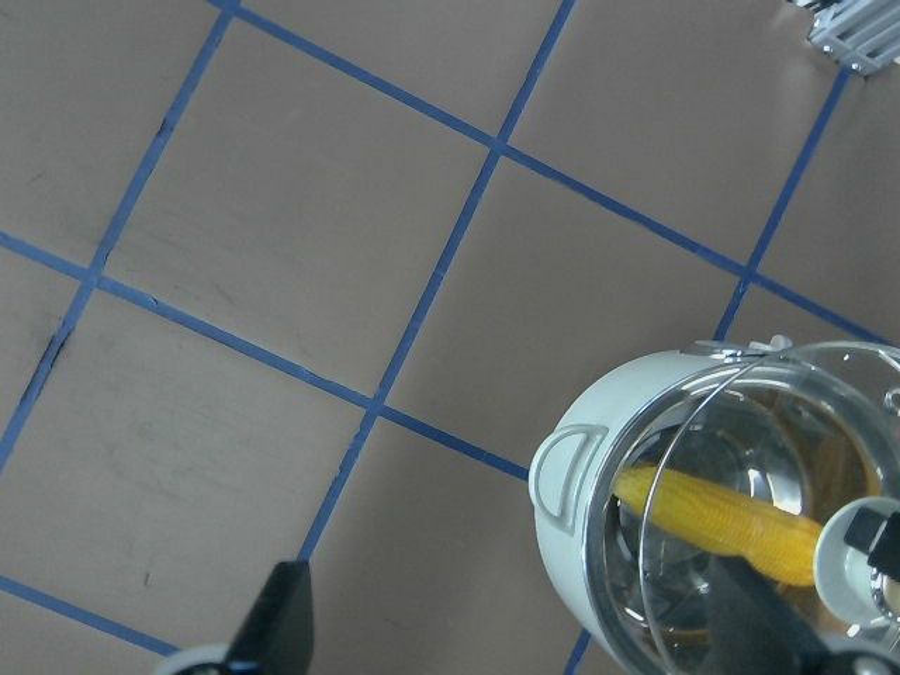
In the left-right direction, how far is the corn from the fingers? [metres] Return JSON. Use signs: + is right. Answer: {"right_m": 0.176}
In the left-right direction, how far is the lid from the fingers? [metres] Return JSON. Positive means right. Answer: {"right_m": 0.217}
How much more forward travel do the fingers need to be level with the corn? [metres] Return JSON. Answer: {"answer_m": 0.294}
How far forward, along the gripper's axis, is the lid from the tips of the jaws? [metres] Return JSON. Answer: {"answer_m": 0.307}
